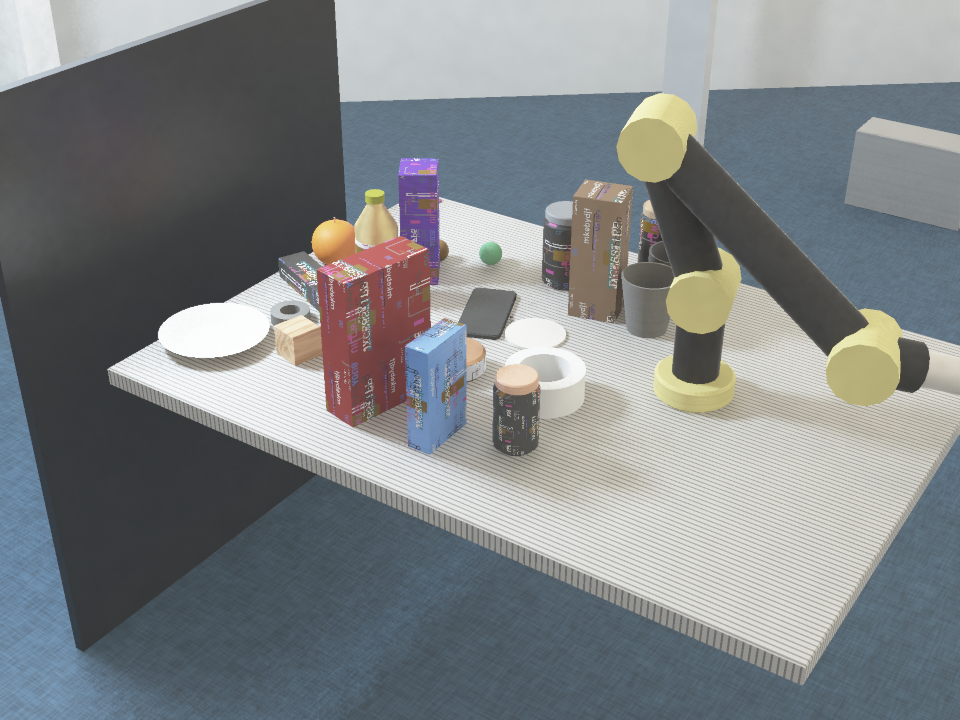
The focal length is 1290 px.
**Question:** Which of the plate seen at (213, 330) and the box seen at (371, 326) is at the greater distance from the camera?
**Answer:** the plate

**Question:** How far away does the spot at pixel (796, 87) sit from the point where this was shot? Report lengths in feet. Roughly is fine.
**Answer:** 16 ft

**Question:** Need to know the nearer one: the spot at pixel (435, 240) or the spot at pixel (43, 39).
**Answer:** the spot at pixel (435, 240)

**Question:** distance the phone seen at (487, 312) and the spot at pixel (43, 39)
Report lengths in feet. Roughly is fine.
**Answer:** 7 ft

**Question:** How far off is the coaster seen at (535, 333) from whoever took this picture? Report lengths in feet. Roughly is fine.
**Answer:** 7 ft

**Question:** What distance is the phone seen at (487, 312) from the camera at? Report lengths in feet. Roughly is fine.
**Answer:** 7 ft

